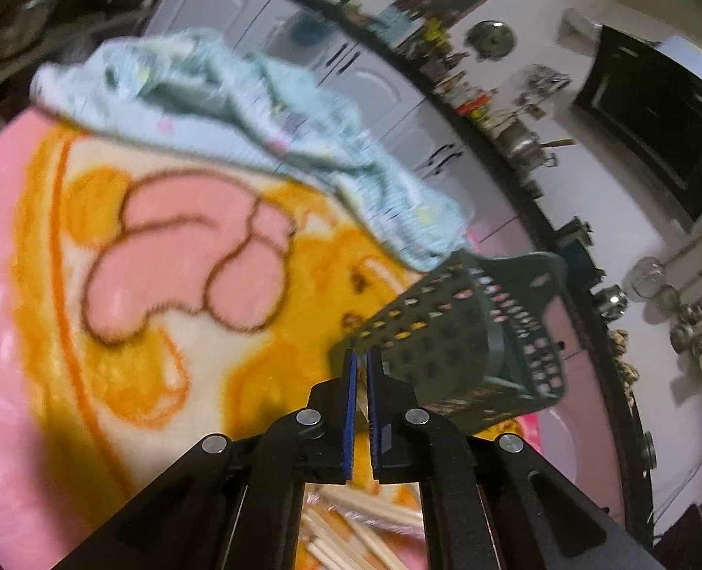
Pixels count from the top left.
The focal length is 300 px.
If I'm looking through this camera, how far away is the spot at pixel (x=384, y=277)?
Its depth is about 31.3 centimetres.
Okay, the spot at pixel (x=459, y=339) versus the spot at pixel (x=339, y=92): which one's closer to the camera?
Should be the spot at pixel (x=459, y=339).
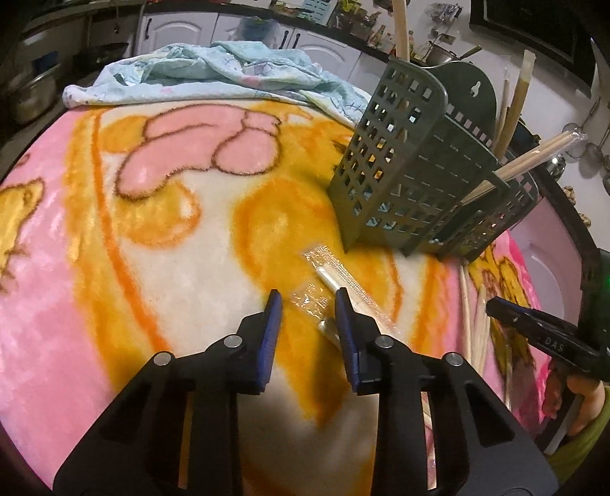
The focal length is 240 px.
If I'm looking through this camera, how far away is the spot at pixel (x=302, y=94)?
Its depth is about 29.4 centimetres.
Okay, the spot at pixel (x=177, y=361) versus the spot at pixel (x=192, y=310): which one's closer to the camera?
Should be the spot at pixel (x=177, y=361).
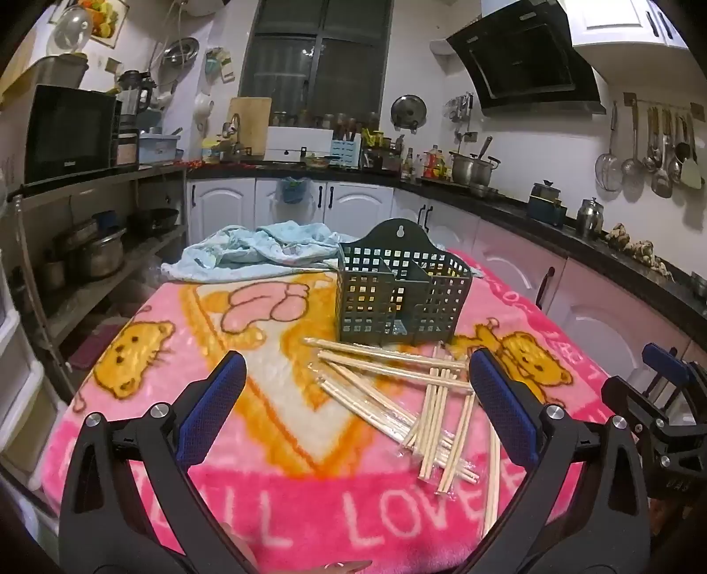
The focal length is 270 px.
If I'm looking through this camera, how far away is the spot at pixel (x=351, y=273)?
Its depth is about 31.5 centimetres.
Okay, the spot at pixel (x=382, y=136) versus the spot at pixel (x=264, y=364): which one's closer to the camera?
Should be the spot at pixel (x=264, y=364).
